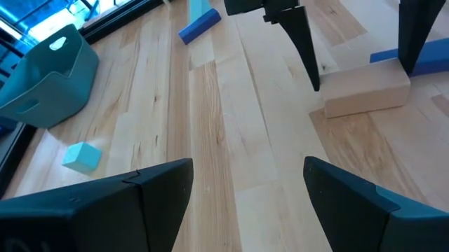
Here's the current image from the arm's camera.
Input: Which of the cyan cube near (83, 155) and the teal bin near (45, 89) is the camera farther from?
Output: The teal bin, by depth.
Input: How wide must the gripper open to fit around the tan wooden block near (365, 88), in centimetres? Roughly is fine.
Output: It's about 4 centimetres across.
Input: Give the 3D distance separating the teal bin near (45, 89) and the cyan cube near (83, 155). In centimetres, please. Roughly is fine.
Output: My estimate is 15 centimetres.
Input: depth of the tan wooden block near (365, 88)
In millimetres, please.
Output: 184 millimetres, roughly.
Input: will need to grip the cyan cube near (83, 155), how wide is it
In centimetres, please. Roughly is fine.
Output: The cyan cube near (83, 155): about 4 centimetres.
